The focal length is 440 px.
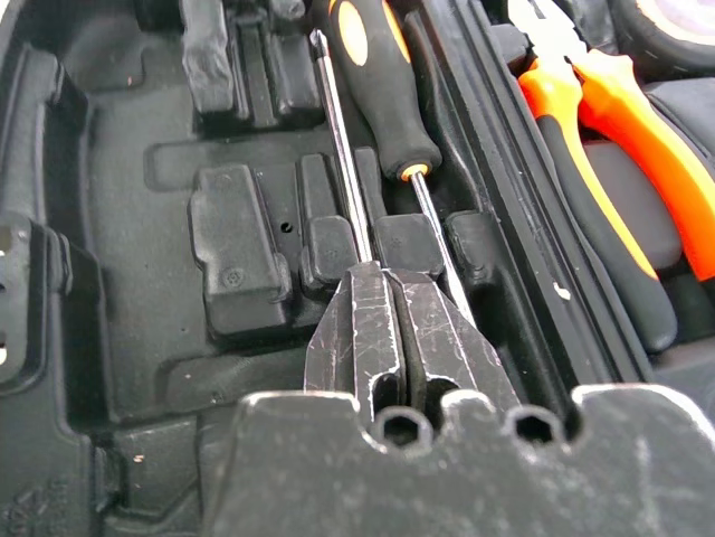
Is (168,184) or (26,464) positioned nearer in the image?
(26,464)

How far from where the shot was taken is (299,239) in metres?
0.129

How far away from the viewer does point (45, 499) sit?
0.092 metres

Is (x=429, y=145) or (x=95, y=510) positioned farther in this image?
(x=429, y=145)

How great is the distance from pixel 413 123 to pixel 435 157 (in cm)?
1.3

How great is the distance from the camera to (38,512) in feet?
0.297

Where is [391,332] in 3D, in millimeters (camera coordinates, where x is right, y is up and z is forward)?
(6, -10, 70)

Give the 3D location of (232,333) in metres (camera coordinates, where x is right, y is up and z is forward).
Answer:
(-0.031, -0.016, 0.113)

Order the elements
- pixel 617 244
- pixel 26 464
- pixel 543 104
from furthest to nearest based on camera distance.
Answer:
1. pixel 543 104
2. pixel 617 244
3. pixel 26 464

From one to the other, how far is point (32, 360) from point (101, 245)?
41mm

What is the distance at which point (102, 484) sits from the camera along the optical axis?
0.317ft

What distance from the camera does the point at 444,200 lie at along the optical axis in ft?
0.455

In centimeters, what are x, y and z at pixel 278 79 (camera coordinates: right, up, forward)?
(-2.6, 6.5, 15.1)

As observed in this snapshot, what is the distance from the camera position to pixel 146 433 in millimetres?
106

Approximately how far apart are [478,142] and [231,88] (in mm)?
80

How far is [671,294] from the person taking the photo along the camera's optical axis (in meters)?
0.133

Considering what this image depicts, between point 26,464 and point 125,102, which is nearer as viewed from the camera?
point 26,464

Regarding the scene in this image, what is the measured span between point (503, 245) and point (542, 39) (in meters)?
0.089

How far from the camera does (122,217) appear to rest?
0.438 ft

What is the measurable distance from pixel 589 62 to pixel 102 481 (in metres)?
0.192

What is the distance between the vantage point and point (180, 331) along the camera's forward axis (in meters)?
0.122

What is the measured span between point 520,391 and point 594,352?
0.021 metres

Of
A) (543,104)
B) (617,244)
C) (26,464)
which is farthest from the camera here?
(543,104)
